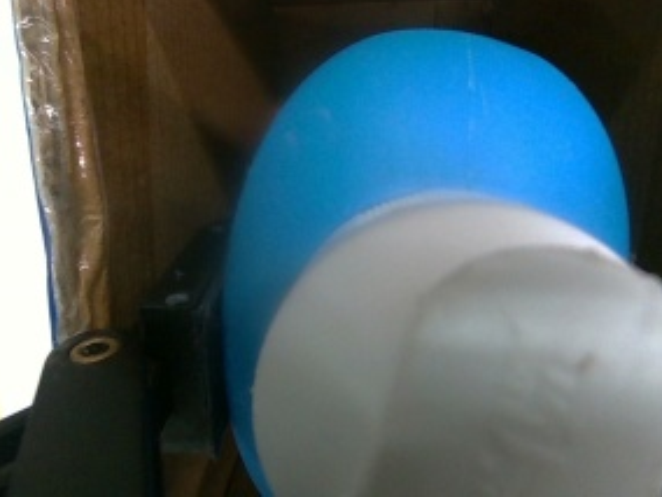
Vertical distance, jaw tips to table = 12.4 cm
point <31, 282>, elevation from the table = 0.0 cm
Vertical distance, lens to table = 23.4 cm
